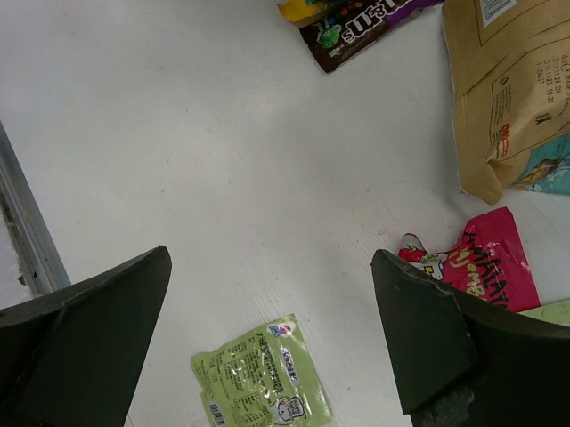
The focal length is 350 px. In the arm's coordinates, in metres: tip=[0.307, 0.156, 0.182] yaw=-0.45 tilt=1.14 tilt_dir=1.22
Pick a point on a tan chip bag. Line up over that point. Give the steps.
Tan chip bag: pixel (508, 44)
Spot straight below the gripper: (314, 282)
Error right in the image ≈ 0.142 m
Error up in the image ≈ 0.151 m
Image right, in the arm's axes = (cos(yaw), sin(yaw)) = (cos(-0.45), sin(-0.45)) = (0.900, -0.435)
Image up, in the arm's axes = (-sin(yaw), cos(yaw)) = (0.435, 0.900)
Move = error right × image right + error up × image up = 0.142 × (0.900, -0.435) + 0.151 × (0.435, 0.900) = (0.193, 0.074) m
New position = tip + move = (0.307, 0.156) + (0.193, 0.074) = (0.500, 0.230) m
Length of the move = √(0.193² + 0.074²) = 0.207 m
Lined up before the move (within 0.02 m)? 0.207 ≥ 0.02, so no
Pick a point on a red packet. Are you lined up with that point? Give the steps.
Red packet: pixel (485, 266)
Spot straight below the gripper: (314, 282)
Error right in the image ≈ 0.136 m
Error up in the image ≈ 0.011 m
Image right, in the arm's axes = (cos(yaw), sin(yaw)) = (cos(-0.45), sin(-0.45)) = (0.900, -0.435)
Image up, in the arm's axes = (-sin(yaw), cos(yaw)) = (0.435, 0.900)
Move = error right × image right + error up × image up = 0.136 × (0.900, -0.435) + 0.011 × (0.435, 0.900) = (0.127, -0.049) m
New position = tip + move = (0.307, 0.156) + (0.127, -0.049) = (0.434, 0.107) m
Length of the move = √(0.127² + (-0.049)²) = 0.136 m
Lined up (within 0.02 m)? 0.136 ≥ 0.02, so no
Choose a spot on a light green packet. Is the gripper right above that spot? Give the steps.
Light green packet: pixel (260, 382)
Spot straight below the gripper: (314, 282)
Error right in the image ≈ -0.044 m
Error up in the image ≈ -0.082 m
Image right, in the arm's axes = (cos(yaw), sin(yaw)) = (cos(-0.45), sin(-0.45)) = (0.900, -0.435)
Image up, in the arm's axes = (-sin(yaw), cos(yaw)) = (0.435, 0.900)
Move = error right × image right + error up × image up = -0.044 × (0.900, -0.435) + (-0.082) × (0.435, 0.900) = (-0.075, -0.055) m
New position = tip + move = (0.307, 0.156) + (-0.075, -0.055) = (0.232, 0.101) m
Length of the move = √((-0.075)² + (-0.055)²) = 0.093 m
Lined up (within 0.02 m)? 0.093 ≥ 0.02, so no
